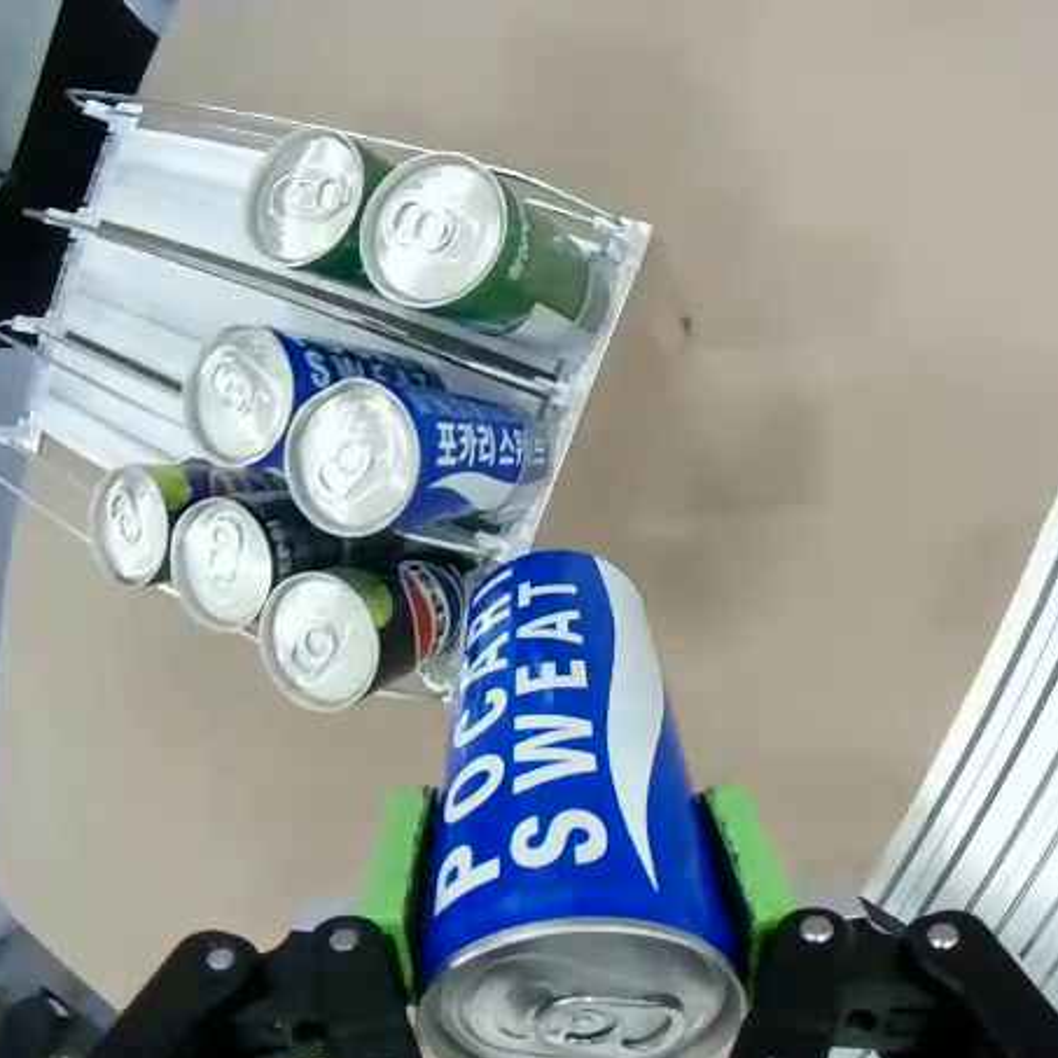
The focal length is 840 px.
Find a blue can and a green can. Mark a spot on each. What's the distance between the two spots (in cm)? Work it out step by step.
Blue can: at (381, 454), depth ≈ 26.7 cm
Green can: at (456, 246), depth ≈ 25.2 cm
Offset in the image plane ≈ 7.0 cm
Depth offset = 26.7 - 25.2 = 1.5 cm
Distance = √(offset in the image plane² + depth offset²) = √(7.0² + 1.5²) = 7.2 cm
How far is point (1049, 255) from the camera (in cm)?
32.3
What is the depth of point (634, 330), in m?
0.379
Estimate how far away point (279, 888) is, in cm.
48.1
